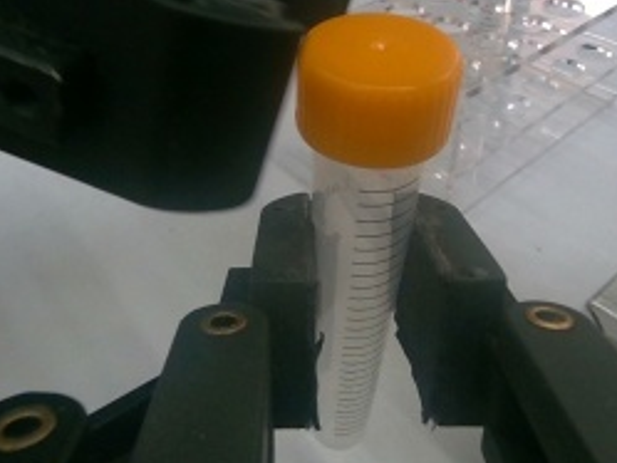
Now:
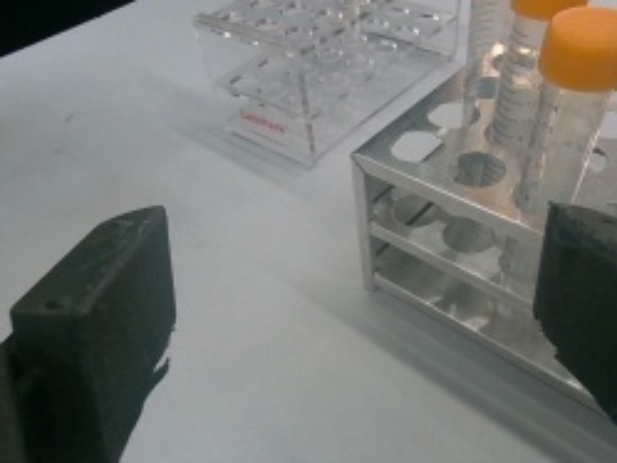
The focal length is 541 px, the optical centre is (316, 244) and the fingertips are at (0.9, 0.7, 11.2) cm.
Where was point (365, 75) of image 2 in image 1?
[522, 126]
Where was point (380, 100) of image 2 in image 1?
[531, 152]
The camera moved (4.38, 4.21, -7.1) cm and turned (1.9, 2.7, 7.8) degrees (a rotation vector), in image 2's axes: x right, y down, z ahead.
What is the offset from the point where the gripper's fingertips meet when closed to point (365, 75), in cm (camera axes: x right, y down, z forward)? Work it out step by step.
Match in image 1: (522, 126)
Lens distortion: small
With the camera's turn undone = (522, 126) rotated by (-1.9, -2.7, -7.8) degrees = (476, 122)
Shift in x = 476 - 365 = 111 px
Pixels from centre = 476 - 316 = 160 px
Depth = (focal length * move right - pixels from centre * move ahead) / shift = (541 * 4.38 - 160 * (-7.1)) / 111 = (2369.58 - (-1136)) / 111 = 3505.58 / 111 = 31.6 cm
Right of the camera = (x - centre x) * depth / focal length = (365 - 316) * 31.6 / 541 = 2.9 cm
Down from the camera = (y - centre y) * depth / focal length = (75 - 244) * 31.6 / 541 = -9.9 cm
From the fingertips = (right, down, depth) - fingertips = (2.9, -9.9, 31.6) - (0.9, 0.7, 11.2) = (2.0, -10.6, 20.4) cm
Would the fingertips close on that exact spot? no
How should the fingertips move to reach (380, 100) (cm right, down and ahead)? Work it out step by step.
Match in image 1: (531, 152)
Lens distortion: small
With the camera's turn undone = (531, 152) rotated by (-1.9, -2.7, -7.8) degrees = (488, 146)
Shift in x = 488 - 380 = 108 px
Pixels from centre = 488 - 316 = 172 px
Depth = (focal length * move right - pixels from centre * move ahead) / shift = (541 * 4.38 - 172 * (-7.1)) / 108 = (2369.58 - (-1221.2)) / 108 = 3590.78 / 108 = 33.2 cm
Right of the camera = (x - centre x) * depth / focal length = (380 - 316) * 33.2 / 541 = 3.9 cm
Down from the camera = (y - centre y) * depth / focal length = (100 - 244) * 33.2 / 541 = -8.8 cm
From the fingertips = (right, down, depth) - fingertips = (3.9, -8.8, 33.2) - (0.9, 0.7, 11.2) = (3.0, -9.5, 22.0) cm
Would the fingertips close on that exact spot? no
